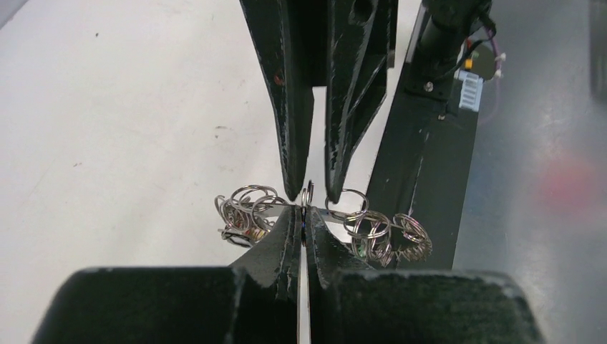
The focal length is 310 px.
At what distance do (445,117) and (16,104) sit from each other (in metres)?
0.669

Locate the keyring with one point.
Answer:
[247,204]

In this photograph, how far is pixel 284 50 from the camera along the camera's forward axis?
0.131 meters

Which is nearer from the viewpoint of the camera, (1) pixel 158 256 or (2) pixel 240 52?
(1) pixel 158 256

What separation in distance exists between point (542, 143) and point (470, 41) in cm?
19.6

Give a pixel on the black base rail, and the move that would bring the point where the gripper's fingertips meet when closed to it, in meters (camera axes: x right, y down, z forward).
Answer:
(422,165), offset (0.163, -0.032, 0.288)

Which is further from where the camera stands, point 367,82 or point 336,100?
point 367,82

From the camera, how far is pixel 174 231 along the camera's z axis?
410mm

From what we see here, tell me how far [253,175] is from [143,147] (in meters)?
0.172

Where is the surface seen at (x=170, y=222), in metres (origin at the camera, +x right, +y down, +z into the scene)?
(-0.185, 0.064, 0.415)

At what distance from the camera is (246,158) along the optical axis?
44.7 centimetres

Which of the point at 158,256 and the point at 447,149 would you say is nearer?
the point at 158,256

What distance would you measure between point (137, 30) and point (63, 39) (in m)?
0.129

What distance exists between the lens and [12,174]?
1.460 feet

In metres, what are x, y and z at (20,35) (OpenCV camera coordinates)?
(-0.504, -0.244, 0.539)

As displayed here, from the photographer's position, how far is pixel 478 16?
0.412 m

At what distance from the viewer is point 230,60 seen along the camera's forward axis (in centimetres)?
51.0

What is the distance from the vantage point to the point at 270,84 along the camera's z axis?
0.136 m

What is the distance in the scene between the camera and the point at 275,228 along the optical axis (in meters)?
0.112
